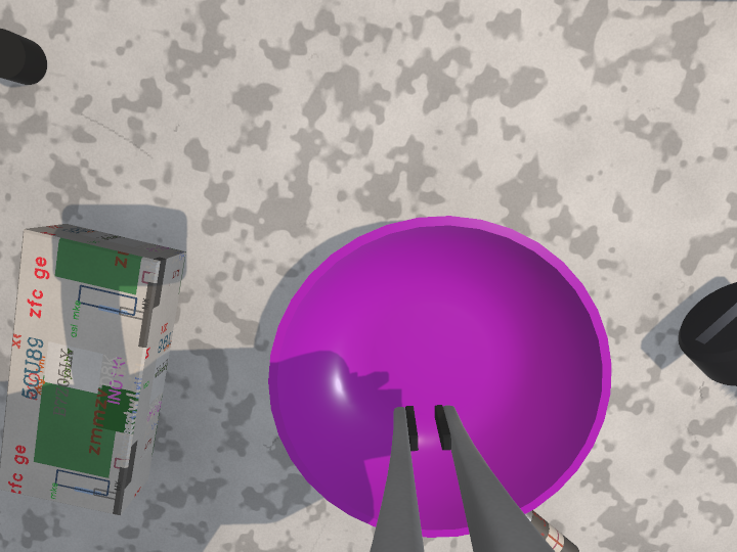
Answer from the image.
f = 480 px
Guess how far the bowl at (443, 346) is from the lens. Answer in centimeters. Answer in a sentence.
The bowl at (443, 346) sits about 18cm away.
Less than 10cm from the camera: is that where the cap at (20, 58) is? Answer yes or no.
no
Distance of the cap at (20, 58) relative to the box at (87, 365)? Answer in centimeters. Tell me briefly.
Straight line: 10cm.
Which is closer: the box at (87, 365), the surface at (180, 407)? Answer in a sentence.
The box at (87, 365) is closer to the camera.
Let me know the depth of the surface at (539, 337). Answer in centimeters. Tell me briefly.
17cm.
